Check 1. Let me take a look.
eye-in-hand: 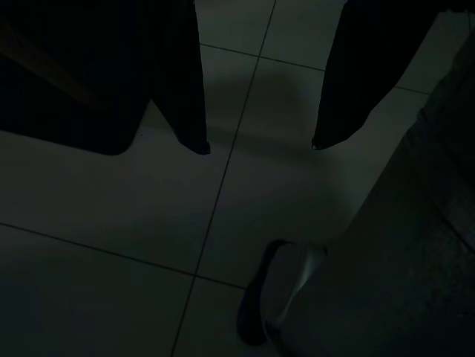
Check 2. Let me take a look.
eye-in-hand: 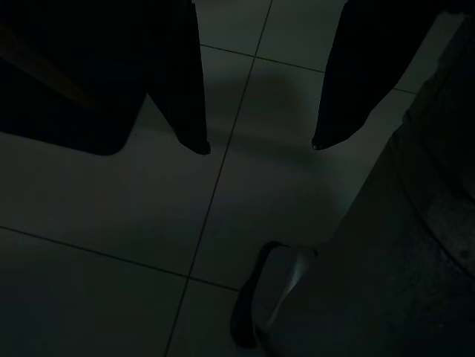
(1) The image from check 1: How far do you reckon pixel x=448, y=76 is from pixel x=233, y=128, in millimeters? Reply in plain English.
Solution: The direct distance between pixel x=448, y=76 and pixel x=233, y=128 works out to 532 mm.
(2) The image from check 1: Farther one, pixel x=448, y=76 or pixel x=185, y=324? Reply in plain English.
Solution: Comparing how far pixel x=448, y=76 and pixel x=185, y=324 are from the camera, the farther is pixel x=185, y=324.
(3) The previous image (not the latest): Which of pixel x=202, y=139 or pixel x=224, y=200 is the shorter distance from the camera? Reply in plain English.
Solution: Looking at pixel x=202, y=139 and pixel x=224, y=200, the camera sits closer to pixel x=202, y=139.
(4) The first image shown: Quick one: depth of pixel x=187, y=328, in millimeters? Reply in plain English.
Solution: Looking through the camera, pixel x=187, y=328 is about 510 mm away.
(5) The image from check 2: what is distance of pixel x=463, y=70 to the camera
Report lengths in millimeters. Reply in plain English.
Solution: Pixel x=463, y=70 appears at a camera distance of 106 mm.
